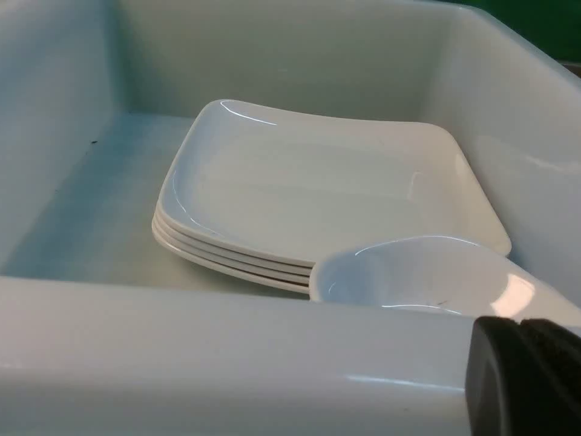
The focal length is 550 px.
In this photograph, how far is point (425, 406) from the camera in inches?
4.74

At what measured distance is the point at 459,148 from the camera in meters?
0.472

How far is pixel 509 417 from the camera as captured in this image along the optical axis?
3.29 inches

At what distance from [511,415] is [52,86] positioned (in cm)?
42.4

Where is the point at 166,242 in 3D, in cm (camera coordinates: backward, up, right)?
(-35.8, -1.6, -8.1)

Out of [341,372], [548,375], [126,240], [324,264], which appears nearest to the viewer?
[548,375]

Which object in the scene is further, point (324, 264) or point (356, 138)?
point (356, 138)

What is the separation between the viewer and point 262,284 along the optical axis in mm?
370

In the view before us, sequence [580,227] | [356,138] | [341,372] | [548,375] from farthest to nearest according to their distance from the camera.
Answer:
[356,138] > [580,227] > [341,372] > [548,375]

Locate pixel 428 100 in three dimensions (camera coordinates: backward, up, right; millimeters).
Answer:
(-587, 127, 148)

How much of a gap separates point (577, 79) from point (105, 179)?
37.3cm

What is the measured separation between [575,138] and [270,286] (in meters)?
0.209

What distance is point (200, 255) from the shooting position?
0.349 m

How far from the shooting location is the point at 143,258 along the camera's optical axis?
38.6 centimetres

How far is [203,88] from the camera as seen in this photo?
22.94 inches

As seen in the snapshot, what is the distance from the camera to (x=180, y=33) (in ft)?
1.810

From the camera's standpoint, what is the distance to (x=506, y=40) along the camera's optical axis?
45.8 cm

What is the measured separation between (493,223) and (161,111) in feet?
1.226

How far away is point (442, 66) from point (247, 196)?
0.290 metres

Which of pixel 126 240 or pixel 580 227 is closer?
pixel 580 227

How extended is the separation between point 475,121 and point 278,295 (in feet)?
0.832

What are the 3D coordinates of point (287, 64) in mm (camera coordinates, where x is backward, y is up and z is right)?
(-569, 159, -3)
